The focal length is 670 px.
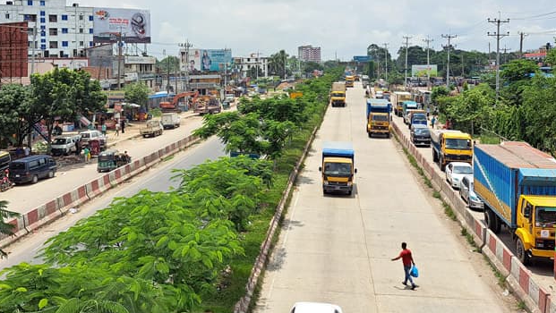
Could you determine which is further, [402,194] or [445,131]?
[445,131]

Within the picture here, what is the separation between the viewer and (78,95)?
176 ft

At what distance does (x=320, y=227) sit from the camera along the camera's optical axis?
31.1 meters

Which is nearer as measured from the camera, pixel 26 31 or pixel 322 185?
pixel 322 185

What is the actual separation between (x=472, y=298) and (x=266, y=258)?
24.8 ft

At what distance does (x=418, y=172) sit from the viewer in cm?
4775

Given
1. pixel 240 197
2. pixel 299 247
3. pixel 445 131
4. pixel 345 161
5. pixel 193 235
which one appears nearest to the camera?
pixel 193 235

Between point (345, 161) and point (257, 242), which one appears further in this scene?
point (345, 161)

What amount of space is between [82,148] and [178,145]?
8.59 metres

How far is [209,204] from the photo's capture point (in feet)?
62.5

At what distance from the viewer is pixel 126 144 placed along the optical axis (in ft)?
220

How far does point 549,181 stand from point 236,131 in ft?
60.9

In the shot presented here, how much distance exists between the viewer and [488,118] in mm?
63222

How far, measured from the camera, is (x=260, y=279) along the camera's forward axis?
74.5 feet

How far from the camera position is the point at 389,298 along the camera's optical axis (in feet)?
69.9

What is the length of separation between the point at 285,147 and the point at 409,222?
17974 mm

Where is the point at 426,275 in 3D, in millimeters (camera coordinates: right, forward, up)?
(5262, 23849, -4237)

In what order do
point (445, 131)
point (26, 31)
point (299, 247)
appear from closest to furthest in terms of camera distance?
point (299, 247), point (445, 131), point (26, 31)

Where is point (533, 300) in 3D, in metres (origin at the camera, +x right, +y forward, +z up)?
(7.53, 19.97, -4.27)

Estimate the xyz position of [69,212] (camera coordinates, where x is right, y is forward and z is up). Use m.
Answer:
(-10.98, 34.81, -2.94)

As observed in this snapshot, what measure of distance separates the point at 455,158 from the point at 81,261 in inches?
1421

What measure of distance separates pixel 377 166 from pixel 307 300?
30.6 m

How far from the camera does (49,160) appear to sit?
152 ft
